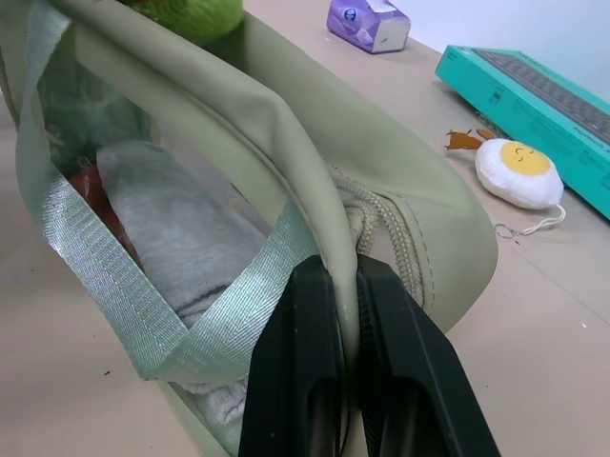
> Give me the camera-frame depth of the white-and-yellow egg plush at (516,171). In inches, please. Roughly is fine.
14
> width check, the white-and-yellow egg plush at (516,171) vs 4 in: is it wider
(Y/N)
N.
